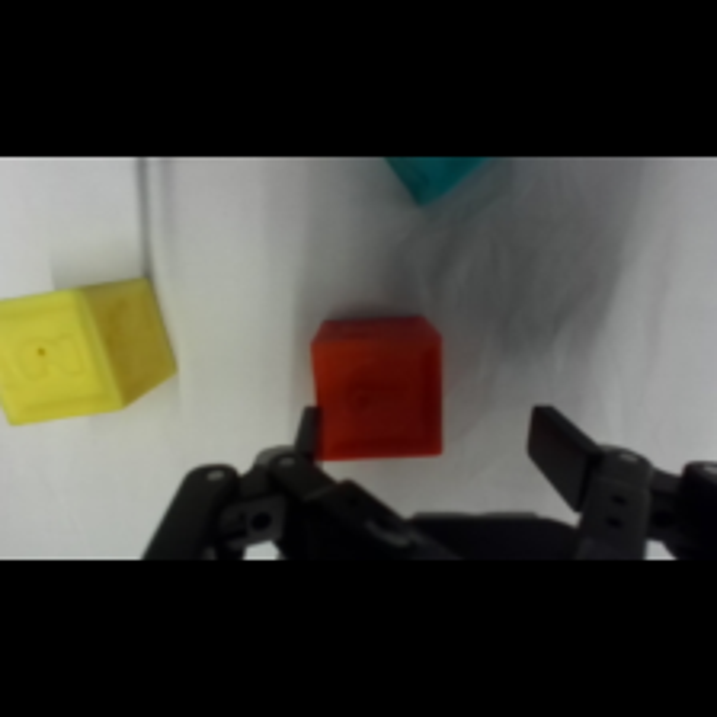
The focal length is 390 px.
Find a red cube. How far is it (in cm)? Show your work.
Location: (379, 385)
Endpoints: (315, 388), (440, 388)
Apparent size = 440 - 315 = 125 px
Real size ≈ 5.4 cm
Depth = focal length * real size / apparent size = 390 * 5.4 / 125 = 16.8 cm
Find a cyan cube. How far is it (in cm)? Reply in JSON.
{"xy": [440, 174], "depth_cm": 14.3}
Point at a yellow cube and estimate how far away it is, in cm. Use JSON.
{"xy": [81, 353], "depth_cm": 16.9}
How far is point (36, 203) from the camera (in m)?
0.200
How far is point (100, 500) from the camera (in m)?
0.247
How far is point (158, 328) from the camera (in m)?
0.209
